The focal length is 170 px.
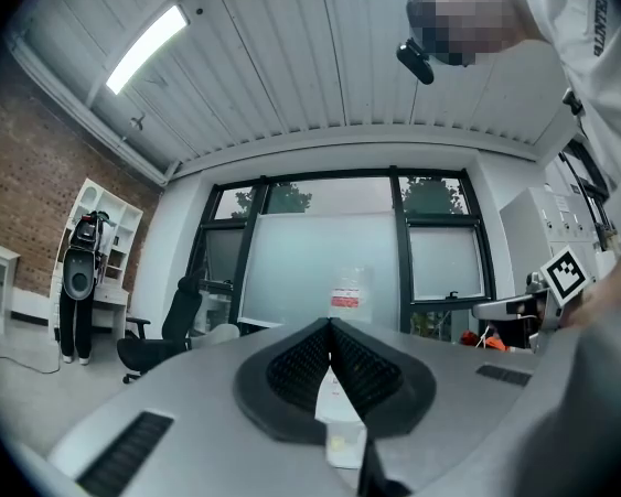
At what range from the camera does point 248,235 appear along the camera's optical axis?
1.926 meters

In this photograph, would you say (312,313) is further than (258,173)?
No

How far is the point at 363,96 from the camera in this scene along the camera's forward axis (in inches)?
47.02

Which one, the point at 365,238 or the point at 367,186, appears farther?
the point at 367,186

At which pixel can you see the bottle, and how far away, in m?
(350, 294), 0.877 m

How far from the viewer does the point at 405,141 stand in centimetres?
137.7

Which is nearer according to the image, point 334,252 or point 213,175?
point 334,252

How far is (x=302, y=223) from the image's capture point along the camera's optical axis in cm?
184.1

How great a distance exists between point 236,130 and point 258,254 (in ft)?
5.150

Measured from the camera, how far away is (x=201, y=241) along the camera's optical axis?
2179 mm

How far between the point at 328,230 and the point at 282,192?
0.856 metres

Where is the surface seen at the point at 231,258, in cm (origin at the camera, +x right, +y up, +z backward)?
(-100.5, -13.1, -202.2)

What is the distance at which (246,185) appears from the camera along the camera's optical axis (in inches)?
90.28

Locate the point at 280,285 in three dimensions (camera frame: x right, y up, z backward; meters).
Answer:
(-0.309, -0.389, -1.703)

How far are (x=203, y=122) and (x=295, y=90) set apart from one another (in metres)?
1.243

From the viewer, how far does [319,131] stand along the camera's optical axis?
1637 mm

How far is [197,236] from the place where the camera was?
7.112ft

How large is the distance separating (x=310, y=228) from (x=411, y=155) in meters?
1.392
